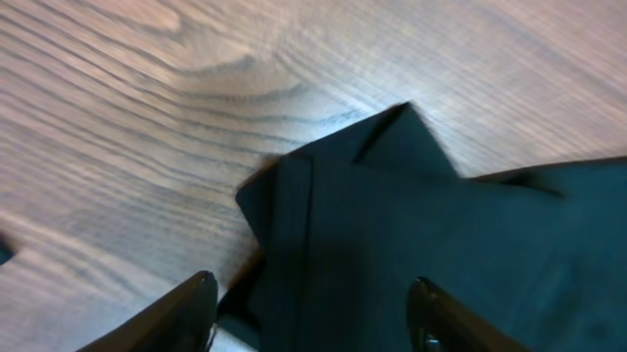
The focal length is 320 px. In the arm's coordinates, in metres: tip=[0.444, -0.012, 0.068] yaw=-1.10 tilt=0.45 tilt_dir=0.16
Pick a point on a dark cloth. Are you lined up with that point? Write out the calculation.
Dark cloth: at (368, 219)
Spot straight below the gripper: (292, 237)
Error right in the image ≈ 0.041 m
Error up in the image ≈ 0.010 m
Image right, in the arm's axes = (cos(yaw), sin(yaw)) = (cos(-1.10), sin(-1.10)) = (0.454, -0.891)
Image up, in the arm's axes = (-sin(yaw), cos(yaw)) = (0.891, 0.454)
Move = error right * image right + error up * image up = 0.041 * (0.454, -0.891) + 0.010 * (0.891, 0.454) = (0.028, -0.032) m
New position = tip + move = (0.444, -0.012) + (0.028, -0.032) = (0.472, -0.044) m
Length of the move = sqrt(0.028^2 + (-0.032)^2) = 0.043 m
Lined up (within 0.02 m)? 0.043 >= 0.02, so no
